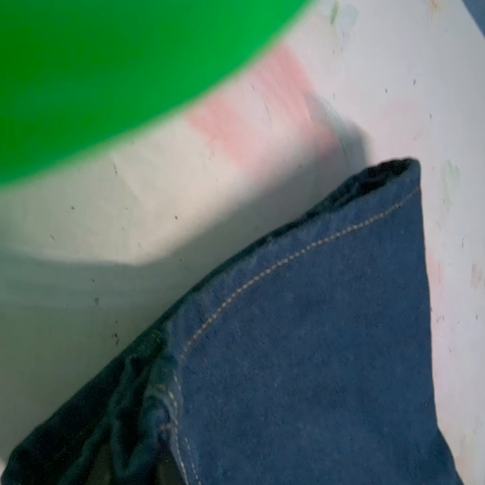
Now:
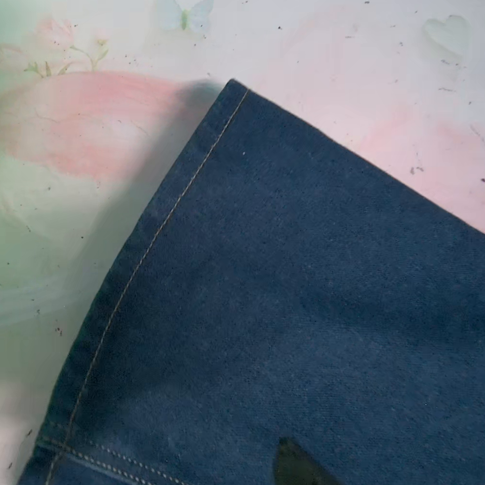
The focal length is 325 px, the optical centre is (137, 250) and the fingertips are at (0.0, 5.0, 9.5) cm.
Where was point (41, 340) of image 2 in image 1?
[87, 345]
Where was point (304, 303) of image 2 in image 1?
[355, 391]
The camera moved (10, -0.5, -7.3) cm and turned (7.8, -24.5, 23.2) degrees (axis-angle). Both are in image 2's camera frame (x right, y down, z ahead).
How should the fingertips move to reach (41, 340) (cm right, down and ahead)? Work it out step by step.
In image 1: (87, 345)
Lens distortion: small
With the camera's turn undone = (87, 345) rotated by (-7.8, 24.5, -23.2) degrees = (283, 385)
Disparity in x = 283 - 41 = 242 px
Pixels from centre = 283 - 137 = 146 px
Depth = (focal length * move right - pixels from centre * move ahead) / disparity = (325 * 10 - 146 * (-7.3)) / 242 = (3250 - (-1065.8)) / 242 = 4315.8 / 242 = 17.8 cm
Right of the camera ≈ -5.3 cm
Down from the camera ≈ 4.6 cm
From the fingertips = (right, down, depth) - fingertips = (-5.3, 4.6, 17.8) - (0.0, 5.0, 9.5) = (-5.3, -0.4, 8.3) cm
Would closing now pinch that exact spot? no
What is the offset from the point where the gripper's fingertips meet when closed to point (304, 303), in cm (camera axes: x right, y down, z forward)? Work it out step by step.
In image 1: (355, 391)
Lens distortion: small
With the camera's turn undone = (355, 391) rotated by (-7.8, 24.5, -23.2) degrees = (800, 346)
Disparity in x = 800 - 304 = 496 px
Pixels from centre = 800 - 137 = 663 px
Depth = (focal length * move right - pixels from centre * move ahead) / disparity = (325 * 10 - 663 * (-7.3)) / 496 = (3250 - (-4839.9)) / 496 = 8089.9 / 496 = 16.3 cm
Right of the camera ≈ 8.4 cm
Down from the camera ≈ 2.5 cm
From the fingertips = (right, down, depth) - fingertips = (8.4, 2.5, 16.3) - (0.0, 5.0, 9.5) = (8.4, -2.5, 6.8) cm
Would closing now pinch that exact spot? no
